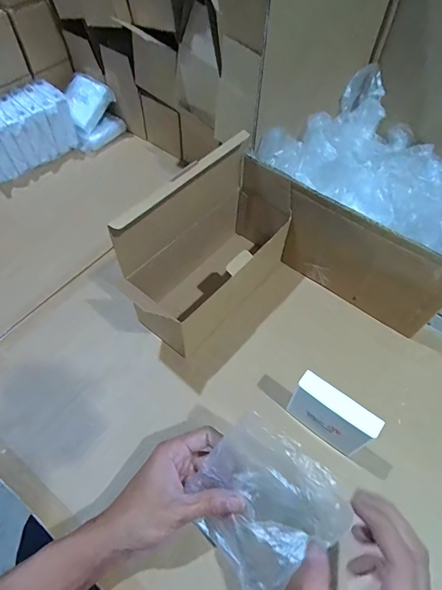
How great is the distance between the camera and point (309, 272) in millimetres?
540

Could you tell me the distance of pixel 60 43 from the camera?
0.686 m

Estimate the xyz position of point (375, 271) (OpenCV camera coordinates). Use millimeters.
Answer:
(198, -30, 464)

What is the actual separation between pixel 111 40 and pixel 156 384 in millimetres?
570

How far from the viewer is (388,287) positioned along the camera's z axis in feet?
1.534

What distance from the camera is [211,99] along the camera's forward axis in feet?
1.744

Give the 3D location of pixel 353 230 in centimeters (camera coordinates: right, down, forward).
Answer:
(15.9, -7.7, 43.7)

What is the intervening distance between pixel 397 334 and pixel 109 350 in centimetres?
38.6

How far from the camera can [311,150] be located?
51.6cm

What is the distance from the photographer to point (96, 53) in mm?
648

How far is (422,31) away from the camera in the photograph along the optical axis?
521mm

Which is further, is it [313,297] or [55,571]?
[313,297]

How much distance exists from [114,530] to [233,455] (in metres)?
0.119

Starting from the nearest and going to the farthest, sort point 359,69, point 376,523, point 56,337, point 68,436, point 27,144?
1. point 376,523
2. point 68,436
3. point 56,337
4. point 359,69
5. point 27,144

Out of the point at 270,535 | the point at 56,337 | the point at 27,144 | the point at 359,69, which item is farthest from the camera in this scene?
the point at 27,144

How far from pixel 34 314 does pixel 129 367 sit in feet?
0.520

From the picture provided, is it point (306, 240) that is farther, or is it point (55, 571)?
point (306, 240)

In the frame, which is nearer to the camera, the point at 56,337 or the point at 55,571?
the point at 55,571

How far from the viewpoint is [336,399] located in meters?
0.365

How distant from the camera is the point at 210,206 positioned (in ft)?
1.553

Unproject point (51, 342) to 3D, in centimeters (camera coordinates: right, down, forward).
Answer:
(-22.2, 6.3, 47.7)

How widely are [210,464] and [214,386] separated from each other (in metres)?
0.124

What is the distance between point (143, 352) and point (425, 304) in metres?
0.359
